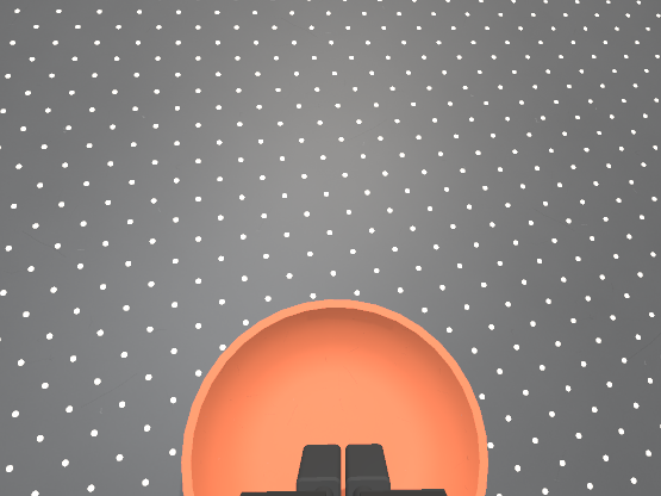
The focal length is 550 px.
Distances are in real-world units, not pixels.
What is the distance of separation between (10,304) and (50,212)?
39mm

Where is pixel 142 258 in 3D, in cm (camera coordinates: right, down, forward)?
(-7.5, 0.4, 22.5)

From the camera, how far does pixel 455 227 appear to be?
0.240 metres

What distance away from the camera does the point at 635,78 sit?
27.7 cm

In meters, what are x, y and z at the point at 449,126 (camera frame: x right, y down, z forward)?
(0.056, -0.057, 0.258)

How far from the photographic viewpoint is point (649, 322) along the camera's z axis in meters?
0.232

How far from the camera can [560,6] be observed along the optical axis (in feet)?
0.951

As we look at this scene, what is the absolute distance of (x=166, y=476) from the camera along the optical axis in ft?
0.651

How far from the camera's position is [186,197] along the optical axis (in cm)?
23.6

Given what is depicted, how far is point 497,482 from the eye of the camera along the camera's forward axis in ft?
0.673

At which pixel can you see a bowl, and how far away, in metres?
(332, 400), 0.207 metres

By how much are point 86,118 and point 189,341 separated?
110 millimetres

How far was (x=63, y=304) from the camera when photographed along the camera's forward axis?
0.711 ft
